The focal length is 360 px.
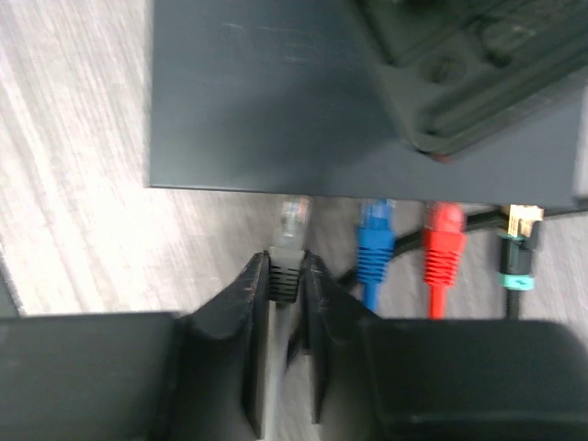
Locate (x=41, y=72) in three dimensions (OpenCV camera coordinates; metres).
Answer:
(-0.099, -0.058, 0.139)

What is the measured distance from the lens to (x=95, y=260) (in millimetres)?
148

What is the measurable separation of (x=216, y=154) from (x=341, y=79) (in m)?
0.050

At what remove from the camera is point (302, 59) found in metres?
0.122

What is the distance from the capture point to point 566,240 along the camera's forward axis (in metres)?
0.163

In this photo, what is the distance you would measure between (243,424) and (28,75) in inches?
5.90

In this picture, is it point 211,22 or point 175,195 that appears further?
point 175,195

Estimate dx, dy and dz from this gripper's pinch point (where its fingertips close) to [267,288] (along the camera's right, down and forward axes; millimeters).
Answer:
(-6, 5, -31)

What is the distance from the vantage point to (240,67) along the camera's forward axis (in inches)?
4.75

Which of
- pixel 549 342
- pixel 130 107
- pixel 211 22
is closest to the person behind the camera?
pixel 549 342

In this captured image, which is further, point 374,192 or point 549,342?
point 374,192

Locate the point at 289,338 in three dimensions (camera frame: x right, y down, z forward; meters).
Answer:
(-0.002, 0.052, 0.157)

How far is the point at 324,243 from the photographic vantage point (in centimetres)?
15.4

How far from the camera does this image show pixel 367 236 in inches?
5.47

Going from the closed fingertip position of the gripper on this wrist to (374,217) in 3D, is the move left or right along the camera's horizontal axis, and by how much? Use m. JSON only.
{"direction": "right", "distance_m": 0.033}

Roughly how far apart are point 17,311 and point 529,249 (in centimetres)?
21.0

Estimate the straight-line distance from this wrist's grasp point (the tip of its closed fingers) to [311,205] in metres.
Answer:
0.026

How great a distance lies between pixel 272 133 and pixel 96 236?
85mm

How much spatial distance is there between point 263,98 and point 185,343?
99mm

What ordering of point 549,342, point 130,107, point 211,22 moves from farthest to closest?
point 130,107
point 211,22
point 549,342

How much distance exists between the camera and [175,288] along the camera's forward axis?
15.2 cm

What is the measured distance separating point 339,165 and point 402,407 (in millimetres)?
103

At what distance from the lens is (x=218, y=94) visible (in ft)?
0.396

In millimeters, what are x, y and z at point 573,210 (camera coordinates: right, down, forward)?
(124, -4, 158)

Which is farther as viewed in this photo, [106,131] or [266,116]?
[106,131]

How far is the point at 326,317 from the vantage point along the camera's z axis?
0.261 ft

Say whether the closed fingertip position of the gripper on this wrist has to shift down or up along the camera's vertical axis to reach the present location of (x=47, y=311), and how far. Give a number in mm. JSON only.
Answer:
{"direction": "down", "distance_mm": 20}
